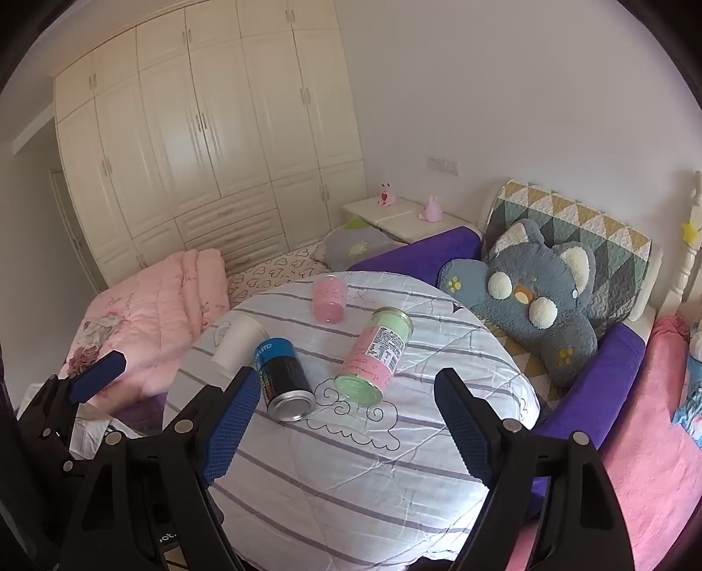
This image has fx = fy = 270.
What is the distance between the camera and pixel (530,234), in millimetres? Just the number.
724
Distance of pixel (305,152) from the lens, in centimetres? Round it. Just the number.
186
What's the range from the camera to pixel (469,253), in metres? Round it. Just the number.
0.98
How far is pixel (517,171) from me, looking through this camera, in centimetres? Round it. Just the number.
92
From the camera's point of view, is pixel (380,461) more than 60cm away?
no
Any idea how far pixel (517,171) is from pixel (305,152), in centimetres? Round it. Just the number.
155
